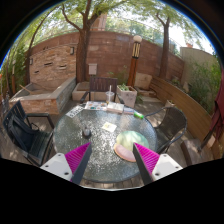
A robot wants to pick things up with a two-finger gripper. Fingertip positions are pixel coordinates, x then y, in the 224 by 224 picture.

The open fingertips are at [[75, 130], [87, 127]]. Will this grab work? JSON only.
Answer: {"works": false, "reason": "slips"}

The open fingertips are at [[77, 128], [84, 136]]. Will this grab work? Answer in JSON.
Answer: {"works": false, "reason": "slips"}

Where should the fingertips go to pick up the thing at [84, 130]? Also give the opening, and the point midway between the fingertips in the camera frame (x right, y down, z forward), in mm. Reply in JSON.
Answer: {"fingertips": [[81, 134], [92, 130]], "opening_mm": 86, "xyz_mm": [-169, 139, 561]}

